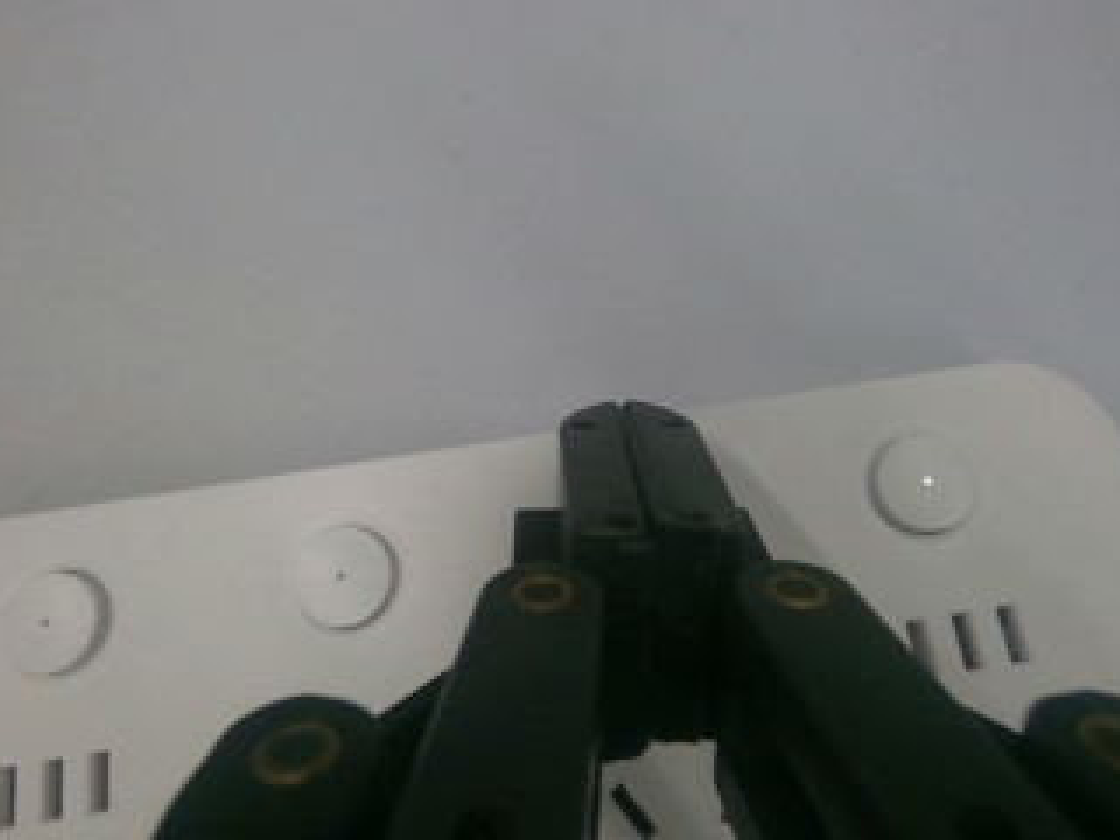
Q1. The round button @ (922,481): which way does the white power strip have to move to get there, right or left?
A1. Right.

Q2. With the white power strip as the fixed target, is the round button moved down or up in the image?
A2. Down.

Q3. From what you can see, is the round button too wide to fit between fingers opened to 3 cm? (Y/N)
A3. N.

